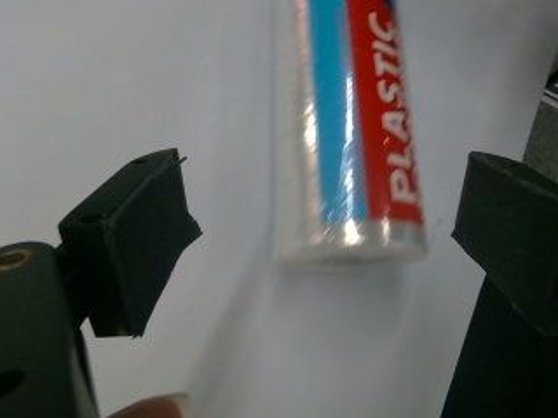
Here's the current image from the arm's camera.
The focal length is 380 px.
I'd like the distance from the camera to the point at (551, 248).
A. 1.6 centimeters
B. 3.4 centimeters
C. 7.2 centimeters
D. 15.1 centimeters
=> C.
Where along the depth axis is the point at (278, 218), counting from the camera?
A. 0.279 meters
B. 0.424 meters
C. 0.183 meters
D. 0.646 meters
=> C.
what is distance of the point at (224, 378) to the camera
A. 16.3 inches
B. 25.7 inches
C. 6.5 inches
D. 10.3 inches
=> C.
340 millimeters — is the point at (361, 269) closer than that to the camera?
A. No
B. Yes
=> B.
